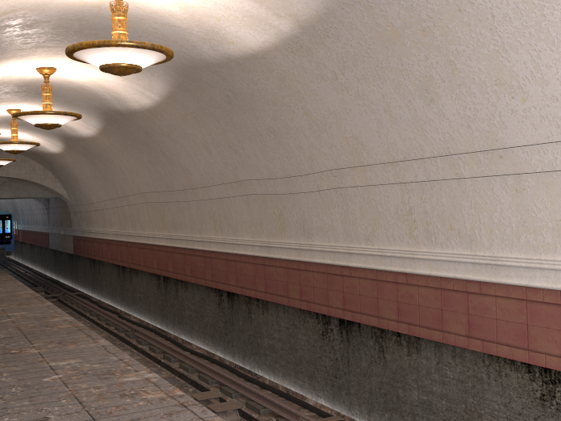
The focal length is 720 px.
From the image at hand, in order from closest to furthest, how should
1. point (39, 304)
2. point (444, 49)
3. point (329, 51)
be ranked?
point (444, 49) → point (329, 51) → point (39, 304)

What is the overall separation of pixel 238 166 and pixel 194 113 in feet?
3.51

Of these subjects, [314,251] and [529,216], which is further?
[314,251]

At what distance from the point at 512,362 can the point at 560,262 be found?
1.22m

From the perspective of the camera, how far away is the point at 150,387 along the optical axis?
7.21m

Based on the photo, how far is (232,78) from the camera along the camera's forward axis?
30.5 feet

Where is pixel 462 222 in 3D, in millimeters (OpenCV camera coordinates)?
(1758, 118, 6827)

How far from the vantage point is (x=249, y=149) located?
10609 mm

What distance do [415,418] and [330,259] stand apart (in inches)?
91.2

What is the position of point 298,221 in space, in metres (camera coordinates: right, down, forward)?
(0.25, 0.16, 10.02)

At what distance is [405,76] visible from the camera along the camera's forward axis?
6647mm

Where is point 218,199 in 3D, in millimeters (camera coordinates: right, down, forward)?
(-1080, -199, 12640)

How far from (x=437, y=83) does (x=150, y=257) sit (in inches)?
467

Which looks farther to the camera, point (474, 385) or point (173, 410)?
point (474, 385)

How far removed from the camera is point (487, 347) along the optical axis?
6.62 m

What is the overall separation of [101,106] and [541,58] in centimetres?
1012

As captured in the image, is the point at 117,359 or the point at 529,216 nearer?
the point at 529,216

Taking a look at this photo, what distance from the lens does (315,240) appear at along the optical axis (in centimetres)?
963

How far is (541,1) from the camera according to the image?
488 cm

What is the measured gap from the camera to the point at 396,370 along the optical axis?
8168mm

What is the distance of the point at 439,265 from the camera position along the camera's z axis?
7197 millimetres

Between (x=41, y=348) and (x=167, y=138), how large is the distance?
4881 mm

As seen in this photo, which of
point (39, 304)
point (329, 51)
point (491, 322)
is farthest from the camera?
point (39, 304)
